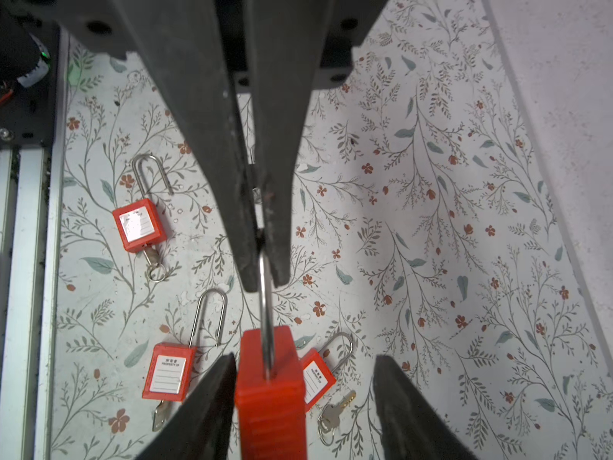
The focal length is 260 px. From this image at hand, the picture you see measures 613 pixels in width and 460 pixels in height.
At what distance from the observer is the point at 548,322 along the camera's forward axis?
1.264 feet

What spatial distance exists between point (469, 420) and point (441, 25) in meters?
0.597

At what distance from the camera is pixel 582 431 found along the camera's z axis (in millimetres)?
361

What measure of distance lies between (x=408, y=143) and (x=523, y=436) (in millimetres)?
402

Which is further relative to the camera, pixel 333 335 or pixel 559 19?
pixel 559 19

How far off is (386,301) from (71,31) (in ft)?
1.147

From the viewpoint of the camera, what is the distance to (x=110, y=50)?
0.069m

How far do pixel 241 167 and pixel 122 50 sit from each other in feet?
0.146

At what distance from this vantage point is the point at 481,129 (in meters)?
0.436

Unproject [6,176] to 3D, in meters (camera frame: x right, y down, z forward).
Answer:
(-0.330, -0.056, 0.281)

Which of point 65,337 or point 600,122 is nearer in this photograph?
point 65,337

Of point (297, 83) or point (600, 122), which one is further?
point (600, 122)

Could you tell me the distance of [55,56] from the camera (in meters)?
0.309

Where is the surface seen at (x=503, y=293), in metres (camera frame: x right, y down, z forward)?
(0.288, 0.086, 0.380)

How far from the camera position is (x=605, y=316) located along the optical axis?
0.422 m

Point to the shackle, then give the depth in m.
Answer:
(266, 311), 0.082 m

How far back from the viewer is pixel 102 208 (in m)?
0.295

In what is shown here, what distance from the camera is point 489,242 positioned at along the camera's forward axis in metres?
0.393
